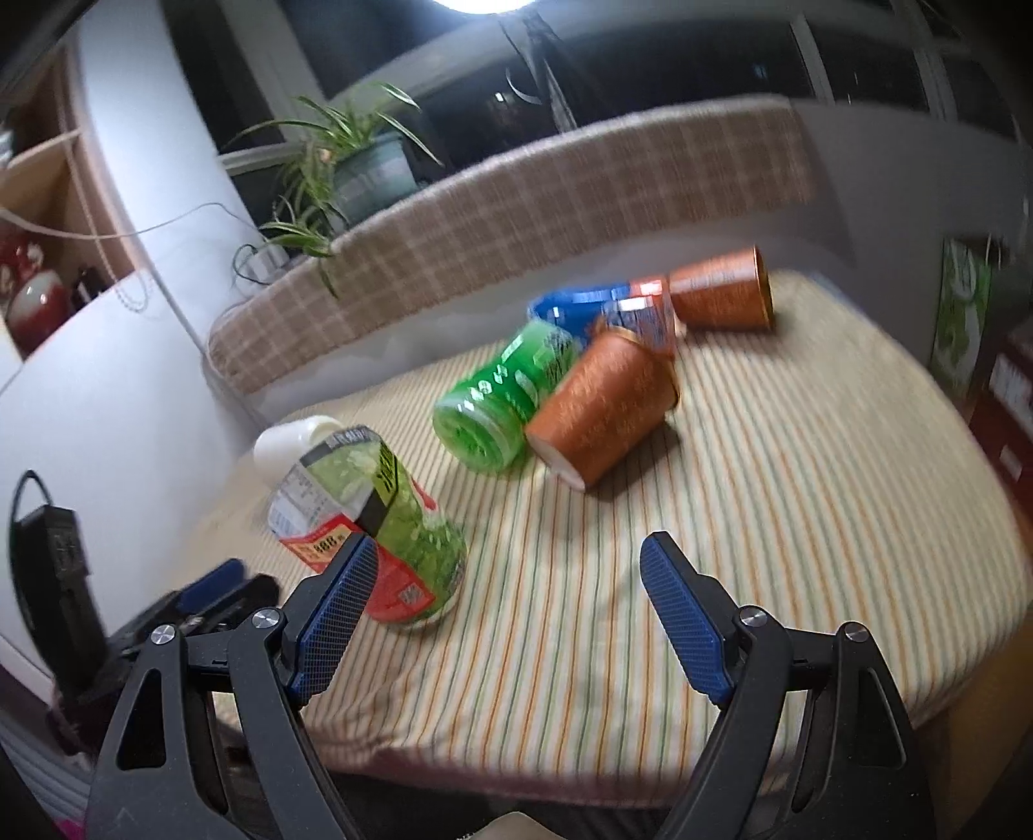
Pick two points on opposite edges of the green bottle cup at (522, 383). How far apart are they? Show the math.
True size ≈ 13.1 cm
Edges: (452, 454), (571, 335)
Size in the image = √((571 − 452)² + (454 − 335)²) = 168 px
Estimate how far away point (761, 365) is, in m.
0.257
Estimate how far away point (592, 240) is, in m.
0.398
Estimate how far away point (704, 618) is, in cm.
7.1
